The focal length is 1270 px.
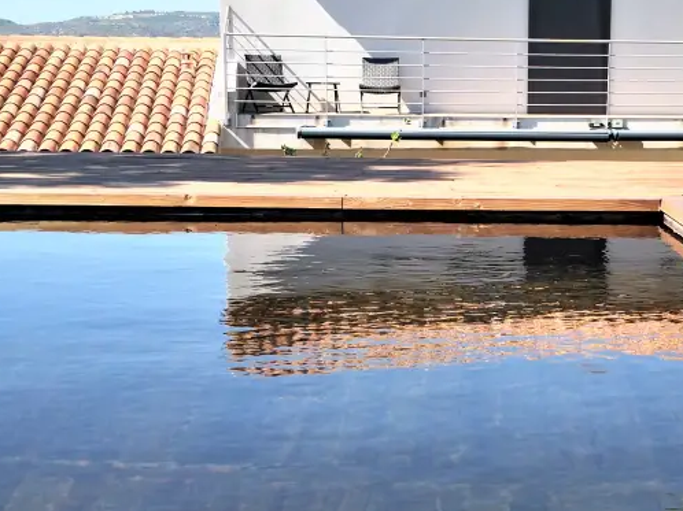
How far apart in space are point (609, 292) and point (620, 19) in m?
9.61

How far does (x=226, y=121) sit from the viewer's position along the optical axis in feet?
39.4

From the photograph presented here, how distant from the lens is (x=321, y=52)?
1303 cm

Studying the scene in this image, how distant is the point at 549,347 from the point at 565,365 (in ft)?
0.66

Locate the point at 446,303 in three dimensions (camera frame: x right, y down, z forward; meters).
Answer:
(0.34, 0.15, 4.05)

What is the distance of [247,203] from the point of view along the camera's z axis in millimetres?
5847

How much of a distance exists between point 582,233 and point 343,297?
1.84m

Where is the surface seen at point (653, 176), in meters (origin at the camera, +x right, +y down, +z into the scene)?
(1.85, -0.47, 7.42)

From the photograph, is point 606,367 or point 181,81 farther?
point 181,81

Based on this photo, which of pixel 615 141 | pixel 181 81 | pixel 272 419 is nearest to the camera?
pixel 272 419

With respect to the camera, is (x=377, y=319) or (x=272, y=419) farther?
(x=377, y=319)

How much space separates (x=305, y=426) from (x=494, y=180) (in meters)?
4.34

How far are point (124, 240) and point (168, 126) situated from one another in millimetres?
7924

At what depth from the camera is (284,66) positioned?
12.9 meters

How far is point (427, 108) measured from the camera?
13142 millimetres

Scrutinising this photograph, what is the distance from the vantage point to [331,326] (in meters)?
3.72

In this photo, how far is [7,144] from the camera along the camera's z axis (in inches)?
506

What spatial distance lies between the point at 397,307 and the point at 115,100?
10.7 m

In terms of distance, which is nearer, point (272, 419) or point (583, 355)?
point (272, 419)

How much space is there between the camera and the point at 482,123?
12705mm

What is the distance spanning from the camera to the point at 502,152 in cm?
1000

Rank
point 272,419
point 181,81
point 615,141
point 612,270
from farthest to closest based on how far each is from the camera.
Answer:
point 181,81, point 615,141, point 612,270, point 272,419

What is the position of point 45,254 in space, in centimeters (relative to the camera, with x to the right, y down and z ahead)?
(-112, 0, 505)
